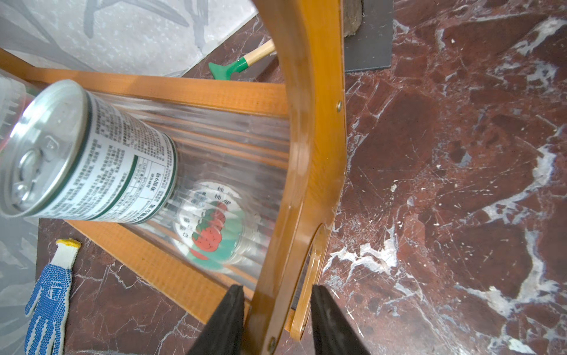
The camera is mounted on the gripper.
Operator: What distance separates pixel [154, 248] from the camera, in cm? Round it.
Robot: 14 cm
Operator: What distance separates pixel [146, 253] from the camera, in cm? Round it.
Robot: 14 cm
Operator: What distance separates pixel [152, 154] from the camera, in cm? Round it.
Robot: 14 cm
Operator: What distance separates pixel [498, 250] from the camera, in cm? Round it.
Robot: 19 cm
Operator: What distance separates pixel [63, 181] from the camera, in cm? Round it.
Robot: 10 cm
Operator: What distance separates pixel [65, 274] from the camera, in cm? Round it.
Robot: 39 cm
